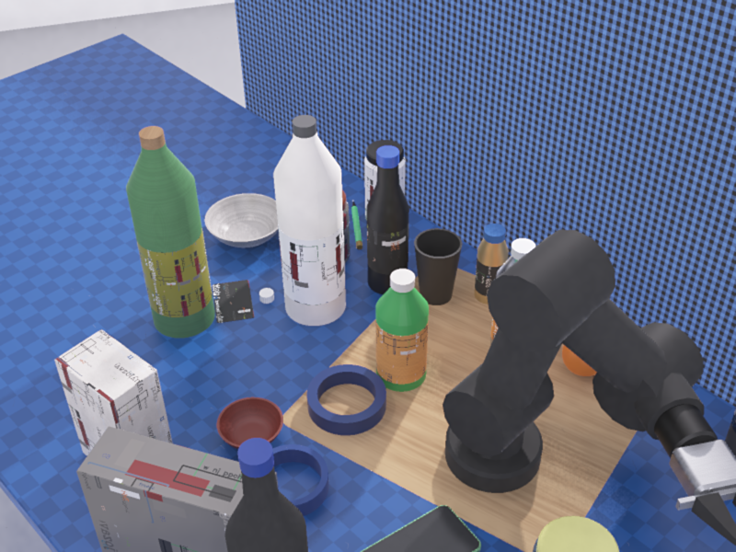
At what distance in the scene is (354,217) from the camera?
62.47 inches

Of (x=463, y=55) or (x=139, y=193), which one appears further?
(x=463, y=55)

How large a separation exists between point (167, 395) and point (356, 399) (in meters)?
0.250

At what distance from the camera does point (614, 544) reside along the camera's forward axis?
1.003m

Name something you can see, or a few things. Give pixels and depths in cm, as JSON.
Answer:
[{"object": "bowl", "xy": [243, 220], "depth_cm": 159.3}]

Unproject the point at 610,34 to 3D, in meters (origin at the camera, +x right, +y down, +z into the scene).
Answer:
(0.376, -0.375, 1.537)

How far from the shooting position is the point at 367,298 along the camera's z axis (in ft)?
4.767

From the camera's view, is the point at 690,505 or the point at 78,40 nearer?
the point at 690,505

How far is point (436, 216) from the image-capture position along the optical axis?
2086 millimetres

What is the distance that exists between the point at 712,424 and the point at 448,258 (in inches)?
15.98

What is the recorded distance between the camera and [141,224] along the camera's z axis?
1272 mm

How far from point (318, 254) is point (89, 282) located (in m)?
0.389

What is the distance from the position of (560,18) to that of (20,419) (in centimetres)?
101.8

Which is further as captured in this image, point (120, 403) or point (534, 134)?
point (534, 134)

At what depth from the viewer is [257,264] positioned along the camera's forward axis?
1.515 m

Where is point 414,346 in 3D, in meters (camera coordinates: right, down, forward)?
(0.059, 0.090, 1.262)

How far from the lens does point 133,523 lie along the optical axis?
3.467ft

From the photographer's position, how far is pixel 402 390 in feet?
4.297
